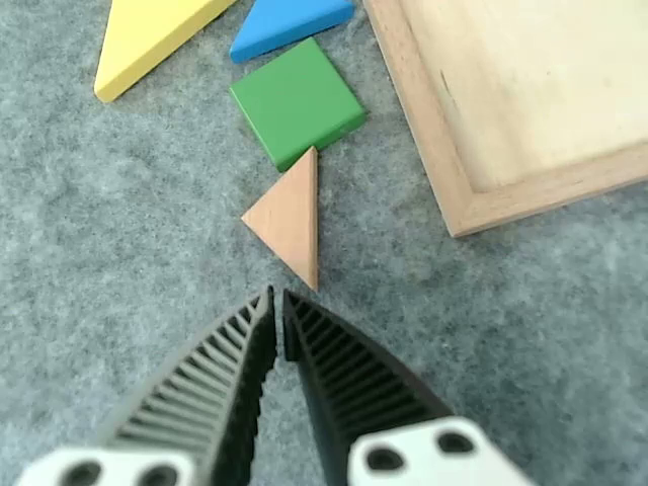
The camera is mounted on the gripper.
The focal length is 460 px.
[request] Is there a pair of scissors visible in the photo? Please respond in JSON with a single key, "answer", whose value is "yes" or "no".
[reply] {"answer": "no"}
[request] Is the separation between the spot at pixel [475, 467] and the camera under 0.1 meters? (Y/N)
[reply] Y
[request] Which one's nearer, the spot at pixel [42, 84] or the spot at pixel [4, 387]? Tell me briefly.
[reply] The spot at pixel [4, 387] is in front.
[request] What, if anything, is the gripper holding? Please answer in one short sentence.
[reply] The gripper is not holding anything.
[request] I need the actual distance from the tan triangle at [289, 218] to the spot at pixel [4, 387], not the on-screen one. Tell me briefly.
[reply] Around 0.111 meters, point to point.
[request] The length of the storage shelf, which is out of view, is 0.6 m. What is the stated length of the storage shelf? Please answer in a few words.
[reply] 0.6 m.
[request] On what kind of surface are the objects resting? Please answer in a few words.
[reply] A grey, felt-like surface.
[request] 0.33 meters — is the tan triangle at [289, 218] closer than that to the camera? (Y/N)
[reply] Y
